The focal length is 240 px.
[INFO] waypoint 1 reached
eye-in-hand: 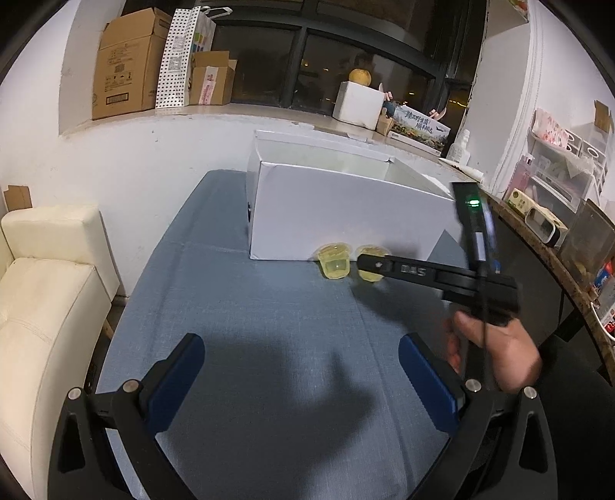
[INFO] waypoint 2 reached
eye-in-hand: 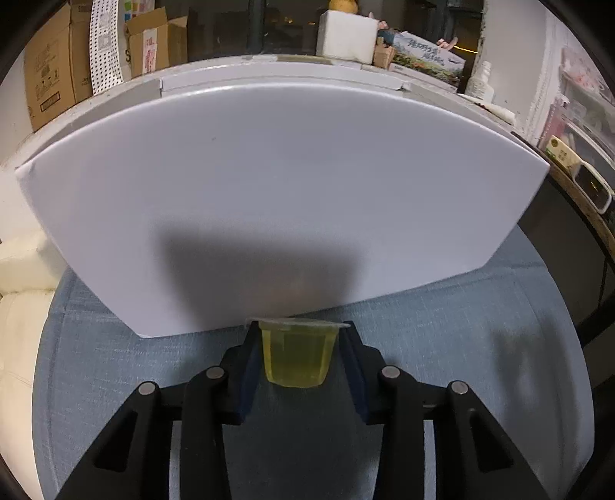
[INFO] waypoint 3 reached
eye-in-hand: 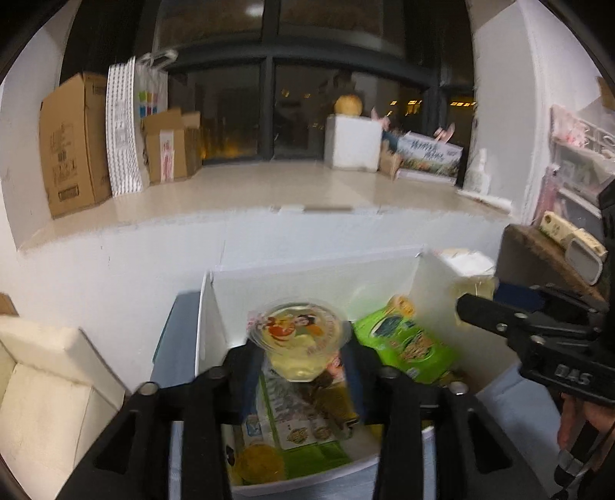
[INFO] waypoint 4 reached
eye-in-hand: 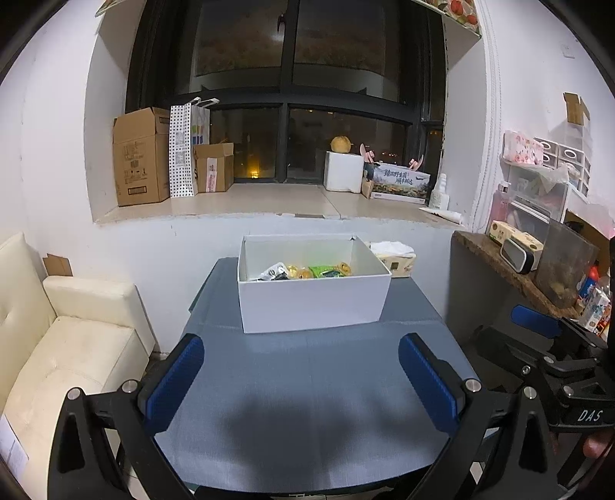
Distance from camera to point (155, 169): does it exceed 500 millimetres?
yes

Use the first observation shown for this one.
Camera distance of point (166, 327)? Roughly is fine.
186 millimetres

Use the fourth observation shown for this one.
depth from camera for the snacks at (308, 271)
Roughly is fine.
602 millimetres

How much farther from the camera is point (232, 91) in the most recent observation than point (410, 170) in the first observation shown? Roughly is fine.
508 millimetres

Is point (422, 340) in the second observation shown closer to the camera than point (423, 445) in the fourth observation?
yes

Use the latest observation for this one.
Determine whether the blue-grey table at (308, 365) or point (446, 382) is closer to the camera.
point (446, 382)

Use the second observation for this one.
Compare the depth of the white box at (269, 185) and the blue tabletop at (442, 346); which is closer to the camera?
the white box

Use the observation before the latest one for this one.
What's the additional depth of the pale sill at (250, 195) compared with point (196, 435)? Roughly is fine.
390 millimetres

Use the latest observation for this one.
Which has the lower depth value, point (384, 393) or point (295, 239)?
point (384, 393)

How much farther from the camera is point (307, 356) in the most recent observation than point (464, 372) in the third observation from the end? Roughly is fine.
283 millimetres

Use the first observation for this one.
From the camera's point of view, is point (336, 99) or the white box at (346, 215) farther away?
point (336, 99)

